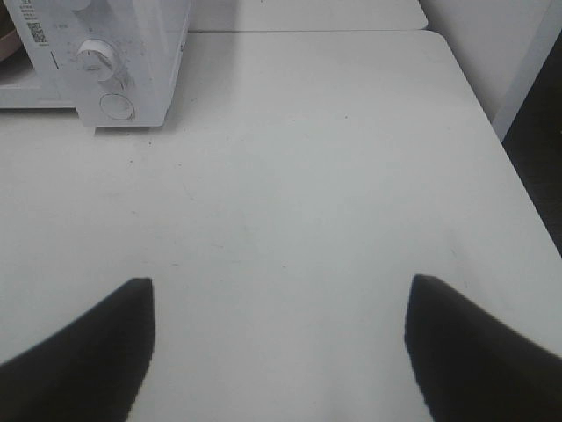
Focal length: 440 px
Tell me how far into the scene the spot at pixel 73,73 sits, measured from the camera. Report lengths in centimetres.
45.8cm
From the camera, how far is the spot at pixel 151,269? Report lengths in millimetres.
403mm
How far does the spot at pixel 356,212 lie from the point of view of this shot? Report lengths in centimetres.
44.6cm
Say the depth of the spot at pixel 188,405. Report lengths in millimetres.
326mm
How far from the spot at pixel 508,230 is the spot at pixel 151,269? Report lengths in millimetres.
344mm
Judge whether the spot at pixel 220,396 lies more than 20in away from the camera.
No
